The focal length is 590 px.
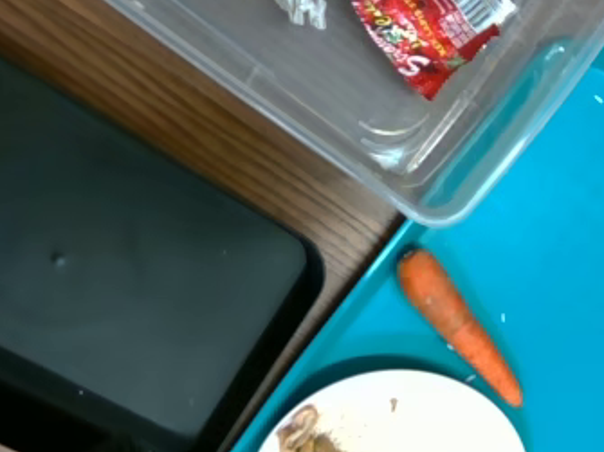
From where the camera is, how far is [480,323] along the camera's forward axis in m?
0.365

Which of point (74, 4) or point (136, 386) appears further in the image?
point (136, 386)

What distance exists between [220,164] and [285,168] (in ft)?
0.123

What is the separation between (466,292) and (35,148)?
265 millimetres

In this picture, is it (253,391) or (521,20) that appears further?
(253,391)

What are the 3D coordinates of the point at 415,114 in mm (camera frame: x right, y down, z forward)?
(68, -66, 344)

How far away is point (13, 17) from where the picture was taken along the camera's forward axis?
0.344m

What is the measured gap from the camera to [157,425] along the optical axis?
1.239 ft

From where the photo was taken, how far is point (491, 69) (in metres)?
0.335

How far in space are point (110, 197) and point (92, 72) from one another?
0.226 ft

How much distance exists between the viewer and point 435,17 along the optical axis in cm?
31.3

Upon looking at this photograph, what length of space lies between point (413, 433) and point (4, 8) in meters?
0.342

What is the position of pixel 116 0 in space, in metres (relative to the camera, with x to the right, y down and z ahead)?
(-0.078, -0.096, 0.269)

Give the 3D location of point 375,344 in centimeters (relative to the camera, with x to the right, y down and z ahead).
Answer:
(4.8, 7.6, 36.9)

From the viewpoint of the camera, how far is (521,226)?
0.355 meters

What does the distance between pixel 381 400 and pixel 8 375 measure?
0.741ft

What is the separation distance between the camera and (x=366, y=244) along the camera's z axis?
0.362m

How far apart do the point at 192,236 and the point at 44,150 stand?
9.2 cm

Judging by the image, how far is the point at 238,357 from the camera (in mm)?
369

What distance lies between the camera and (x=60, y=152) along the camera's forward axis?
0.352m
